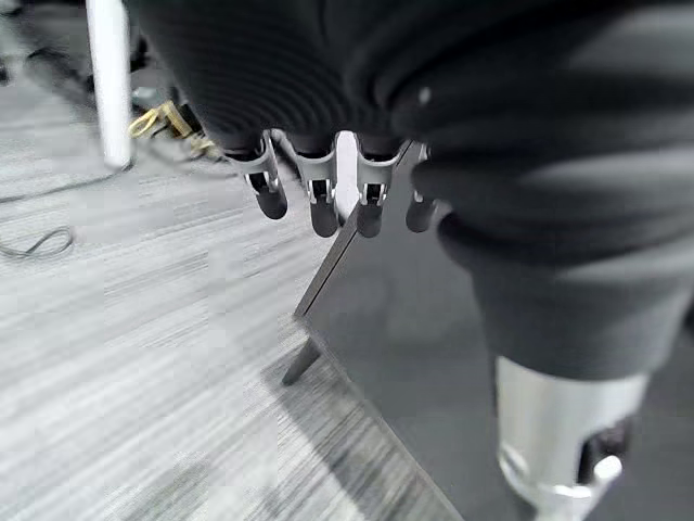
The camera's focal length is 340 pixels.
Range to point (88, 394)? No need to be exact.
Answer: 21 inches.
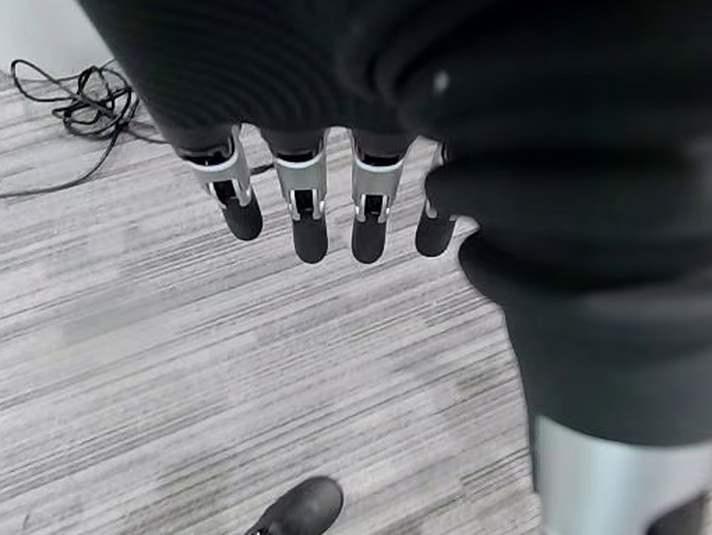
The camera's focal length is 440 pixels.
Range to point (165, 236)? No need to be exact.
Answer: 27 inches.
